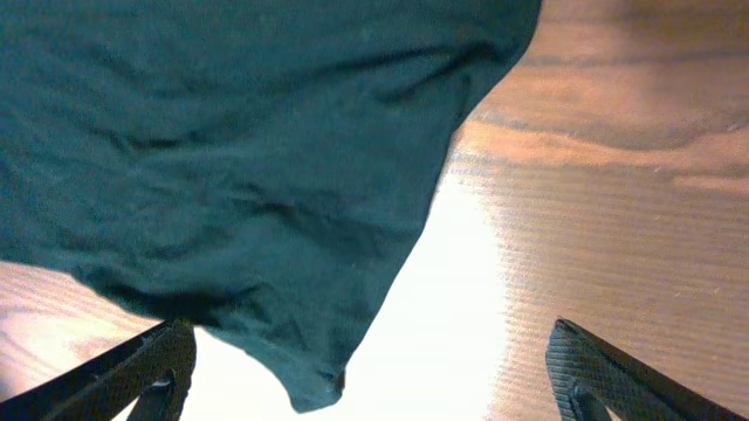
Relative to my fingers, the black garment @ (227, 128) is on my left.
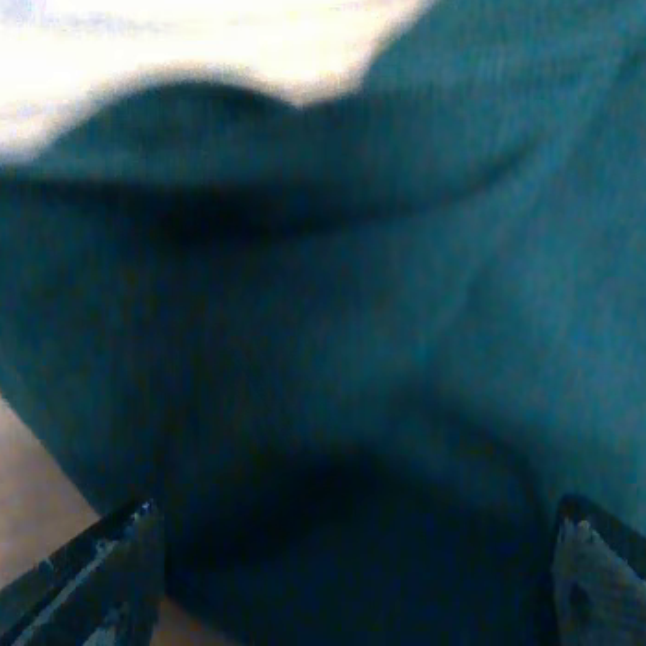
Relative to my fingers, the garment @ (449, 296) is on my right.
